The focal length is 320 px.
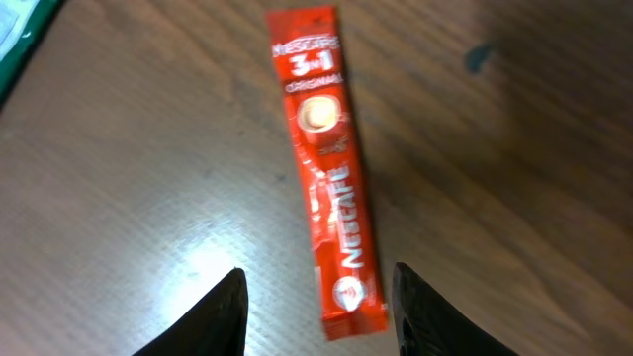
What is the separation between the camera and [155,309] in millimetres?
168

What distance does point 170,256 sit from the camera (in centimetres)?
16.7

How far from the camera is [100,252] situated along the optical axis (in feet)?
0.561

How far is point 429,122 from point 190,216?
12.9 cm

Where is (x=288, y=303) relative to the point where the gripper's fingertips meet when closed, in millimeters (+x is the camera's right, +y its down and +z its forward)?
(-13, 29, 67)

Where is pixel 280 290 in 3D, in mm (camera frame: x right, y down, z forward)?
(-17, 57, 162)

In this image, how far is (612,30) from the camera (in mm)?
145

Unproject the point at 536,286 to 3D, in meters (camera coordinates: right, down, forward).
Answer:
(0.105, 0.052, 0.150)

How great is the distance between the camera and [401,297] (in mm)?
84

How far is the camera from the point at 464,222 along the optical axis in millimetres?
153

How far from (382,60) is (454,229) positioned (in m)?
0.088

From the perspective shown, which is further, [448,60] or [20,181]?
[20,181]

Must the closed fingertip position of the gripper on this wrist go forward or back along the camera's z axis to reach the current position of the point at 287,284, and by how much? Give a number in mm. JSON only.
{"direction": "forward", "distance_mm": 67}

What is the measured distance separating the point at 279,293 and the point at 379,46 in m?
0.131

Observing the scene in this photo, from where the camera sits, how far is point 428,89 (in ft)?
0.502

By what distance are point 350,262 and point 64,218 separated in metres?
0.155

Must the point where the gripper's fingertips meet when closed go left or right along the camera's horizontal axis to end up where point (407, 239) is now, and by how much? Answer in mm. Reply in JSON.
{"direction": "right", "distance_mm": 46}

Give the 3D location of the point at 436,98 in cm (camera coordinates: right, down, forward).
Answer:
(5.9, -3.7, 15.3)

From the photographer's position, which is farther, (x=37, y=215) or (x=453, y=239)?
(x=37, y=215)

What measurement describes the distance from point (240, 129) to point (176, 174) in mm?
41

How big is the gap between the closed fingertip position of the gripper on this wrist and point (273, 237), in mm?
70

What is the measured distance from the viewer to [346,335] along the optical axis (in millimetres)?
158

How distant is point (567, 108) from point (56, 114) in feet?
0.846

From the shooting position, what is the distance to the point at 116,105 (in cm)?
16.9

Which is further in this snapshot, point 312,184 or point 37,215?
point 37,215
